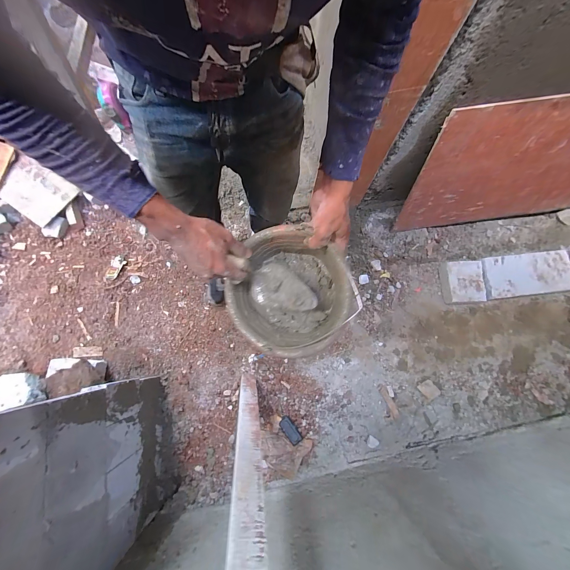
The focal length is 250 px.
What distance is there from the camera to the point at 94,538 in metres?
0.612

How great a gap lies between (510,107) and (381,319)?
84.3 cm

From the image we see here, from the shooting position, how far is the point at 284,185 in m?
0.663

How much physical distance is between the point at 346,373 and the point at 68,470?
91.8 cm

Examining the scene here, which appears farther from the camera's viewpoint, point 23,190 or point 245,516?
point 23,190

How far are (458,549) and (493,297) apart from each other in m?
0.919

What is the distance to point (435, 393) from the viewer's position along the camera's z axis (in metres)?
1.051

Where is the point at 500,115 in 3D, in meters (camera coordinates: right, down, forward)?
(0.664, -0.522, 0.781)

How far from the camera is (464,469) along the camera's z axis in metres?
0.822

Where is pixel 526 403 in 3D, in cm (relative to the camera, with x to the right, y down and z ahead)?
(97.9, 47.9, 102.7)

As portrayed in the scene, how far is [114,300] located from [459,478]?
1.439 meters

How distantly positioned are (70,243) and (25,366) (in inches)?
21.83

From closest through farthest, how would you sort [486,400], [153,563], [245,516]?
[245,516] → [153,563] → [486,400]

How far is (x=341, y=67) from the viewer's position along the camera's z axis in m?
0.349

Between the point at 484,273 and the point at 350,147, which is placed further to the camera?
the point at 484,273

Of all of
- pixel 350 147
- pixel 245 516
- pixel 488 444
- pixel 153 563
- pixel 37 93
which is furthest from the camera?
pixel 488 444

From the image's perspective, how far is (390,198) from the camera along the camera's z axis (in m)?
1.180

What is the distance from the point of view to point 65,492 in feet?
1.833

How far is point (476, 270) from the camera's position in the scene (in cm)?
114.9

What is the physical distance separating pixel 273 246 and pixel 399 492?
0.845 metres

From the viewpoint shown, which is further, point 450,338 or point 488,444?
point 450,338

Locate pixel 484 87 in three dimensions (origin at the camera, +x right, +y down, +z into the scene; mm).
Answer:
(548, -541, 697)

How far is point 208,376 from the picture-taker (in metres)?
1.052
